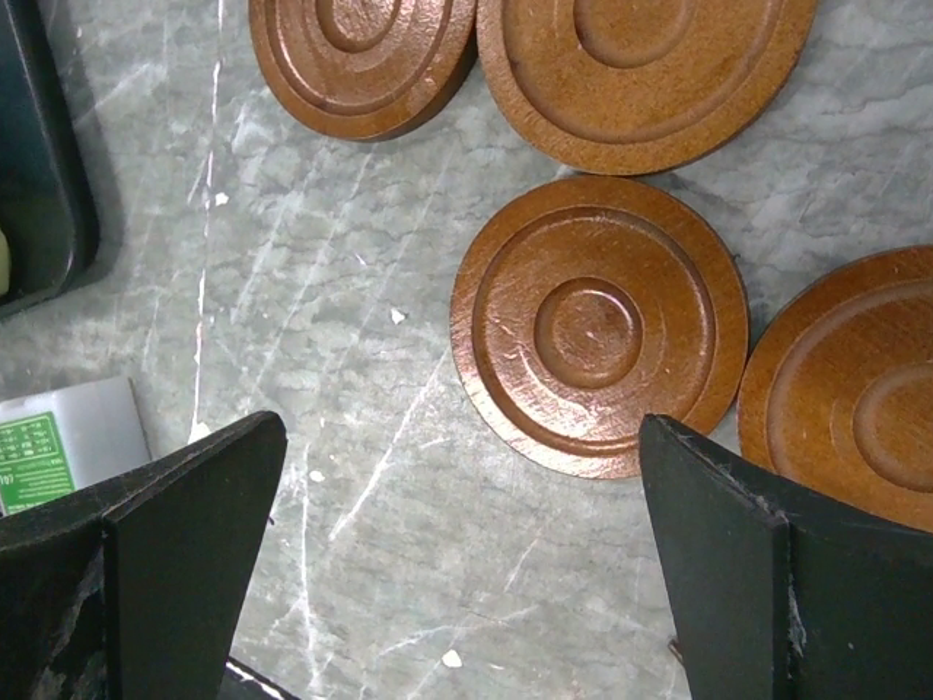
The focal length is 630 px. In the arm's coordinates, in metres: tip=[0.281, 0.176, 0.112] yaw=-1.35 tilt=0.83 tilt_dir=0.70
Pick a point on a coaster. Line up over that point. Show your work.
Coaster: pixel (599, 306)
Going straight down, the gripper lands at: (588, 362)
Gap right in the picture ≈ 0.004 m
Gap up in the picture ≈ 0.021 m
Picture right, in the arm's axes = (cos(yaw), sin(yaw)) = (cos(-1.35), sin(-1.35)) = (0.219, -0.976)
Picture up, in the arm's axes = (-sin(yaw), cos(yaw)) = (0.976, 0.219)
Move = gap right * picture right + gap up * picture up = 0.004 * (0.219, -0.976) + 0.021 * (0.976, 0.219) = (0.021, 0.001) m
Target = tip + move = (0.281, 0.176) + (0.021, 0.001) = (0.302, 0.177) m
Distance to move = sqrt(0.021^2 + 0.001^2) = 0.021 m
Lined up before moving (within 0.02 m)? 0.021 >= 0.02, so no
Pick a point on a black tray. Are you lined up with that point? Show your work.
Black tray: pixel (16, 174)
Going straight down, the gripper lands at: (588, 362)
Gap right in the picture ≈ -0.350 m
Gap up in the picture ≈ 0.087 m
Picture right, in the arm's axes = (cos(yaw), sin(yaw)) = (cos(-1.35), sin(-1.35)) = (0.219, -0.976)
Picture up, in the arm's axes = (-sin(yaw), cos(yaw)) = (0.976, 0.219)
Move = gap right * picture right + gap up * picture up = -0.350 * (0.219, -0.976) + 0.087 * (0.976, 0.219) = (0.008, 0.361) m
Target = tip + move = (0.281, 0.176) + (0.008, 0.361) = (0.289, 0.537) m
Distance to move = sqrt(0.008^2 + 0.361^2) = 0.361 m
Lined up (within 0.02 m)? 0.361 >= 0.02, so no
